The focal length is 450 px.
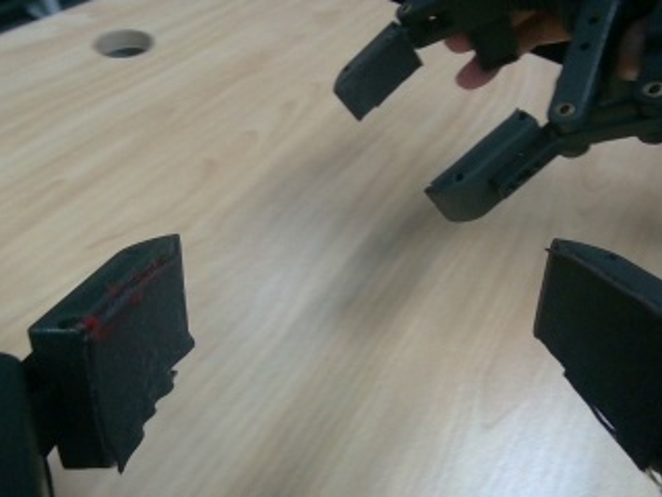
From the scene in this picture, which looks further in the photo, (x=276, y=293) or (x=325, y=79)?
(x=325, y=79)

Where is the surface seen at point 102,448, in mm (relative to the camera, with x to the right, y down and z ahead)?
(-34, 29, 65)

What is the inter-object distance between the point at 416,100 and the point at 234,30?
0.623 feet

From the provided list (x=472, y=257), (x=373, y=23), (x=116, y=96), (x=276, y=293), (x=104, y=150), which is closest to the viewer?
(x=276, y=293)

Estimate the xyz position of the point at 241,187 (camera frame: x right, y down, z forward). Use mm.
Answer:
(-60, -40, 295)

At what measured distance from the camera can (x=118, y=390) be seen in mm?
69

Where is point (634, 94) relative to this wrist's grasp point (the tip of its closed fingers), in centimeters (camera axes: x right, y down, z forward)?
(8.4, -5.4, 2.3)

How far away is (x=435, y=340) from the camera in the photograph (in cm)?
23.8

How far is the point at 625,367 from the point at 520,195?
0.261 m

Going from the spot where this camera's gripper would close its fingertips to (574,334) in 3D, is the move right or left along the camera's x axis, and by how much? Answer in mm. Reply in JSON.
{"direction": "right", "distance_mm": 40}

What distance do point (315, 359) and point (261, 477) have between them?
0.194ft

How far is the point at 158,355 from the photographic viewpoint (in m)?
0.081

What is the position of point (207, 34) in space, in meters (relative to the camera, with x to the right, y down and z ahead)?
(-0.116, -0.201, 0.416)

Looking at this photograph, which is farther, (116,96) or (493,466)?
(116,96)

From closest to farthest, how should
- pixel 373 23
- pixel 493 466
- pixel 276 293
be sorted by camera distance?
pixel 493 466, pixel 276 293, pixel 373 23

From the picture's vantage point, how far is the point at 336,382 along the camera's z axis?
0.219 metres

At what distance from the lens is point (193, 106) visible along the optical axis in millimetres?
344

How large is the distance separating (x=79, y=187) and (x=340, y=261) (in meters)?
0.173

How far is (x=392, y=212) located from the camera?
294 mm

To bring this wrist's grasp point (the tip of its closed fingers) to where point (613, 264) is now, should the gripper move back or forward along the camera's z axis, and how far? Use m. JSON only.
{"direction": "back", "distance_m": 0.030}

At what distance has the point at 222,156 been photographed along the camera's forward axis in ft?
1.021

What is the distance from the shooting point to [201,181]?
0.968 ft

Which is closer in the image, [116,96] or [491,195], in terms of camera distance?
[491,195]

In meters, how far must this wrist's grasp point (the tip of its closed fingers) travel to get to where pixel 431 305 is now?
0.149

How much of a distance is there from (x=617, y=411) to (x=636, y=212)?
0.968 feet

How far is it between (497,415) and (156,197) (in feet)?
0.757

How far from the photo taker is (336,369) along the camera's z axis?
8.76 inches
